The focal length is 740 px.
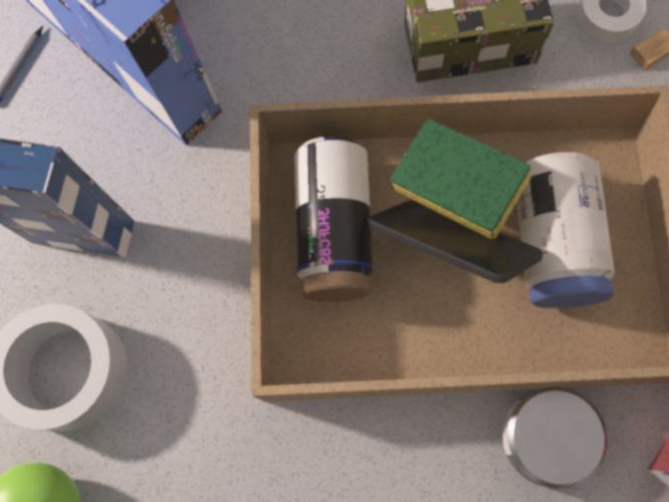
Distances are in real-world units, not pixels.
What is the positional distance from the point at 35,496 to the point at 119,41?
1.194 feet

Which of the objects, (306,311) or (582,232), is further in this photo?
(306,311)

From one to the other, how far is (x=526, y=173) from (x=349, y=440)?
28.1 cm

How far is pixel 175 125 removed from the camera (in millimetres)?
702

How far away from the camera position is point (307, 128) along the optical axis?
0.708 metres

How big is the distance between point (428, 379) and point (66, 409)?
307mm

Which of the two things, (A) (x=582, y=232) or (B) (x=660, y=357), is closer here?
(A) (x=582, y=232)

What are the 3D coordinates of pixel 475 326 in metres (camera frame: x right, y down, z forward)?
(0.131, 0.070, 0.680)

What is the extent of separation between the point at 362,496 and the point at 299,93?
0.397m

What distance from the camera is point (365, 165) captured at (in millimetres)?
679

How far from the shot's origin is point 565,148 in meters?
0.722

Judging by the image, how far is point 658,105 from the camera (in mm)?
664

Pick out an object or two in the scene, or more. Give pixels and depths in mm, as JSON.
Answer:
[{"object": "sponge", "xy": [461, 178], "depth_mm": 629}, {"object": "block", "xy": [653, 49], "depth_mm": 735}, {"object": "pen", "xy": [16, 68], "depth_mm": 768}, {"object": "jar", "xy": [333, 220], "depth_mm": 643}]

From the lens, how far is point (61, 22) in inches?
28.50

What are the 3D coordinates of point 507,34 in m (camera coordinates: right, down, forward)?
(0.162, -0.203, 0.686)

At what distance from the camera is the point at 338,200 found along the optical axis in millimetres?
648

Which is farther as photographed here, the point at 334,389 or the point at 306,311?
the point at 306,311

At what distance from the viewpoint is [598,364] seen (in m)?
0.666
